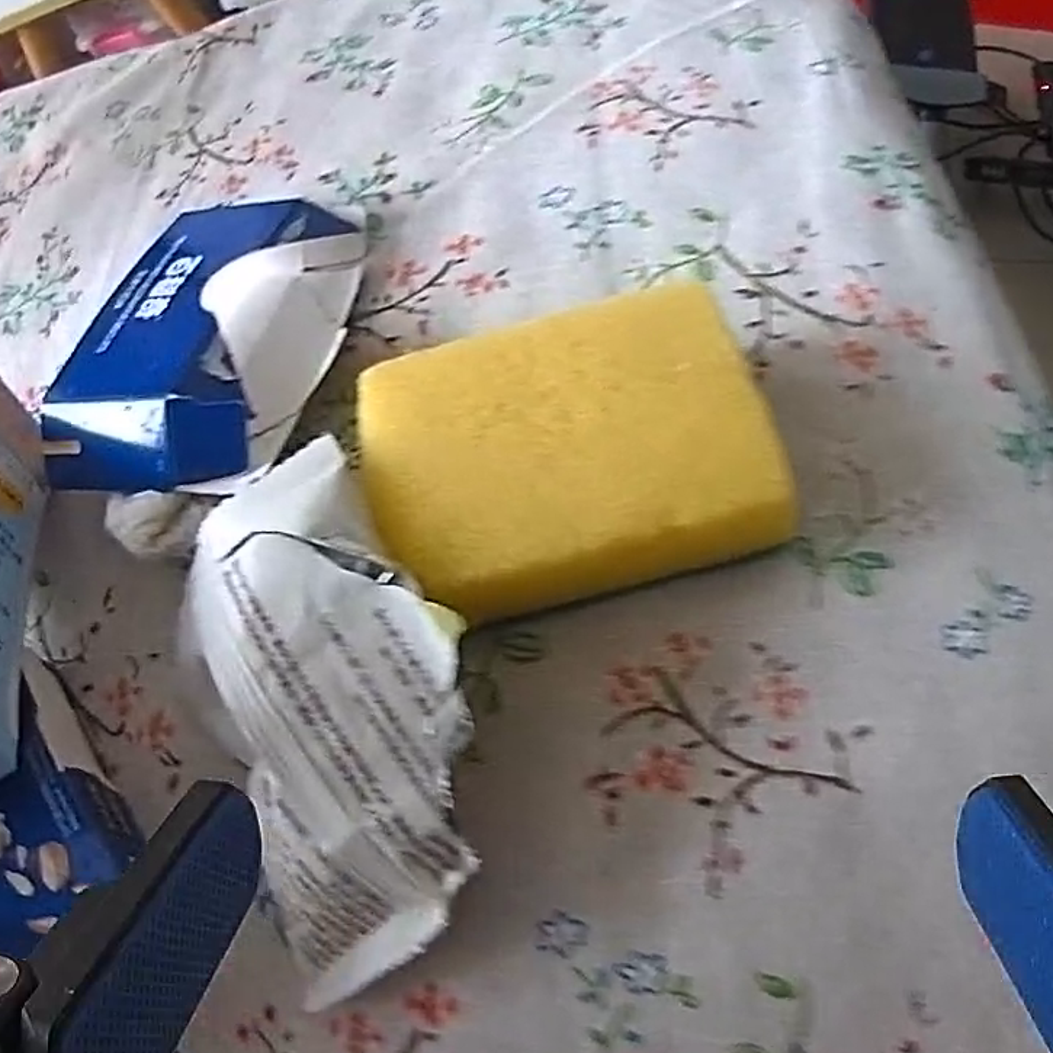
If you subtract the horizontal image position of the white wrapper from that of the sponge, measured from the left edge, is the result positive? Yes.
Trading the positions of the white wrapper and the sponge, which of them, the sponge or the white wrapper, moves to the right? The white wrapper.
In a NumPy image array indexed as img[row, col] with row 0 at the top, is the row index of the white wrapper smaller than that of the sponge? No.
